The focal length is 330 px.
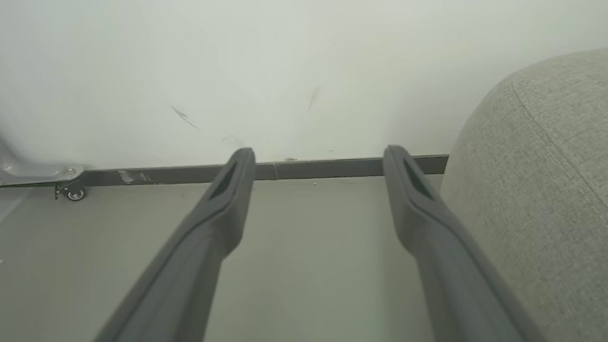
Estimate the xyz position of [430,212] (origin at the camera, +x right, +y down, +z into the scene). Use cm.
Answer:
(3.2, 1.0, 8.4)

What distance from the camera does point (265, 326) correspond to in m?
0.51

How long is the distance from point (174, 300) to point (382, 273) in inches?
20.42

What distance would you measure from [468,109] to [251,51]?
0.40 metres

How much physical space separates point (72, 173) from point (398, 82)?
750 mm

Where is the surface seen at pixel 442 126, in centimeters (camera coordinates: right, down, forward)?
(26.2, -8.5, 61.5)

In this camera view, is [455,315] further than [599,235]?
No

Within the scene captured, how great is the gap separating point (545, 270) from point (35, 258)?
2.794ft

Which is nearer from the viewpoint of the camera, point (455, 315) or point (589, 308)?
point (455, 315)

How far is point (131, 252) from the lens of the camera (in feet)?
2.12

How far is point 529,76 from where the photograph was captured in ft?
0.88

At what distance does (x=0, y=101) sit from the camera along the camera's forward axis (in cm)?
68.1

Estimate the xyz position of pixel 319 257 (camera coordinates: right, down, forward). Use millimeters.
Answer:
(26, 147, 579)

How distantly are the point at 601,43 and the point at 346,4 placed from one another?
0.40 metres

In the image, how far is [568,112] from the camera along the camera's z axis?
21.7 centimetres

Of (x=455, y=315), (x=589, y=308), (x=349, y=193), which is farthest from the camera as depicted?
(x=349, y=193)

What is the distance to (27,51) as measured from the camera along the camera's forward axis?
23.39 inches

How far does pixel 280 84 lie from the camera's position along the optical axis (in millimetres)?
588

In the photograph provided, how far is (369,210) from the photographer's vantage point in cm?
63.5

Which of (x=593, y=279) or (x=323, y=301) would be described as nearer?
(x=593, y=279)

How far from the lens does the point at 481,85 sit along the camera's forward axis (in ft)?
1.81

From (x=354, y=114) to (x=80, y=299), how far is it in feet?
1.96

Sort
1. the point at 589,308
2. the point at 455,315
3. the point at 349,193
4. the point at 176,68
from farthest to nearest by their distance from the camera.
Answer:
1. the point at 349,193
2. the point at 176,68
3. the point at 589,308
4. the point at 455,315
